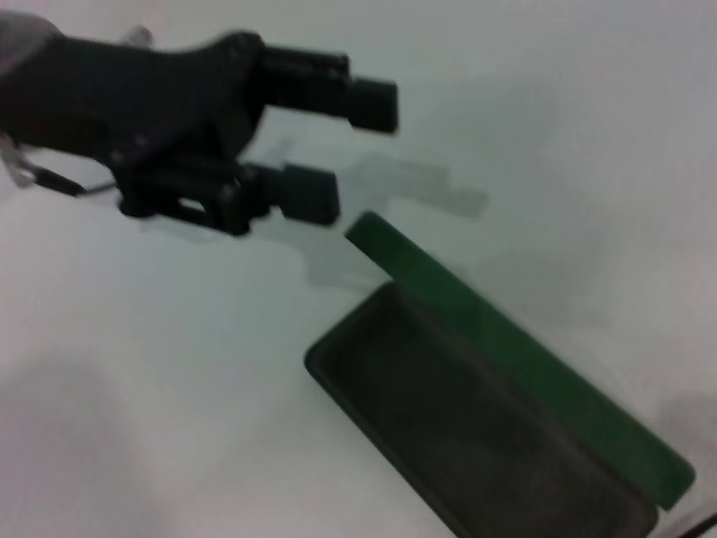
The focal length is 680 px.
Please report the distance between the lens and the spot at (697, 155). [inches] 14.0 in
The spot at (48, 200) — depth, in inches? 16.8 in
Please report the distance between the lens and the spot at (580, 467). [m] 0.287 m
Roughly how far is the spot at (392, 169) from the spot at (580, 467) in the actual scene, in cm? 18.8 cm
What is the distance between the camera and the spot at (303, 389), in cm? 33.0 cm
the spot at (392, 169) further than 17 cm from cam yep
